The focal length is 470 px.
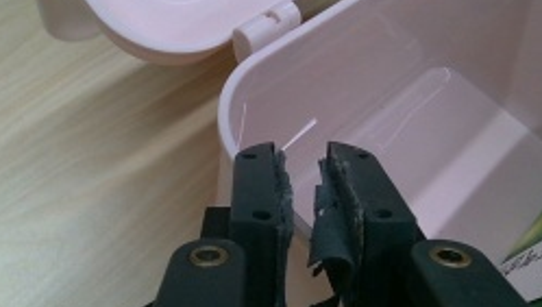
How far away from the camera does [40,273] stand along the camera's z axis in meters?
0.213

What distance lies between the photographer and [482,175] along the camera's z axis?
0.901 ft

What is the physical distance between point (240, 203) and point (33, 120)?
20.9cm

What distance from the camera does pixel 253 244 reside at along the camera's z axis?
0.078 meters

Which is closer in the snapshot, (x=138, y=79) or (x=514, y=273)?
(x=514, y=273)

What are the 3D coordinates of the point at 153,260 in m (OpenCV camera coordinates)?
(-0.057, 0.051, 0.224)

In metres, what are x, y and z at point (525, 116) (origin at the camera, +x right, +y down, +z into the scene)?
(0.155, -0.023, 0.291)

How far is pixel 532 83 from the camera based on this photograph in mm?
278

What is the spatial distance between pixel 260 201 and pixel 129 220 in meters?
0.165

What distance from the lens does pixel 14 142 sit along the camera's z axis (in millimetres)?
242

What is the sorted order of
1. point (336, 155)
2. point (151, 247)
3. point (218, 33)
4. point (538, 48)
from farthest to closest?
point (538, 48), point (151, 247), point (218, 33), point (336, 155)

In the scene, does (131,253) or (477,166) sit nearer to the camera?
(131,253)

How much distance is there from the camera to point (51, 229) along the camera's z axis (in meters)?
0.223

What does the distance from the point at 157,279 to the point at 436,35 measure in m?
0.196

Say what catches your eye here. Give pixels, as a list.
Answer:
- box wall (301, 162)

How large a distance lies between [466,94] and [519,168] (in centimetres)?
5.5

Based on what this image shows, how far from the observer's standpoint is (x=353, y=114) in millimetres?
265

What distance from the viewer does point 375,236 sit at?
0.258 ft
